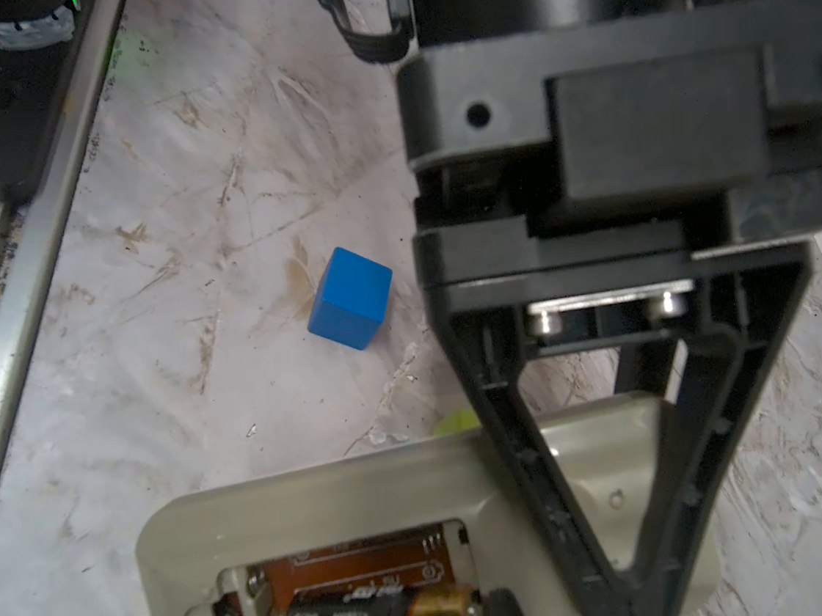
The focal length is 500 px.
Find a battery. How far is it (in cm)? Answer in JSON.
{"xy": [445, 607], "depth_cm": 10.4}
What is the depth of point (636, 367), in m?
0.125
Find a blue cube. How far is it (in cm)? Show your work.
Location: (351, 298)
Edge pixels: (336, 341), (367, 259)
Size in pixels = sqrt((367 - 336)**2 + (341 - 259)**2) = 88 px
Physical size ~ 4.0 cm
Distance = focal length * physical size / size in pixels = 500 * 4.0 / 88 = 22.7 cm
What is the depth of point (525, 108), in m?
0.062
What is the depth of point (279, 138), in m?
0.284
